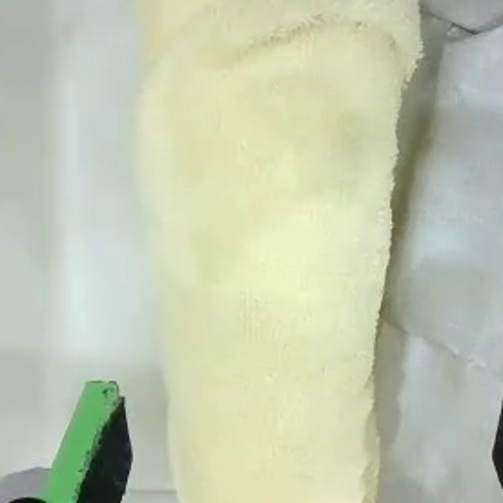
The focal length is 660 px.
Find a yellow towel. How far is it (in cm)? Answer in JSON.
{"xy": [283, 42], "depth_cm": 15.0}
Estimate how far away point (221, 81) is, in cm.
15.2
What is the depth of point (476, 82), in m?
0.216
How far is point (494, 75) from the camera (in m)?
0.211
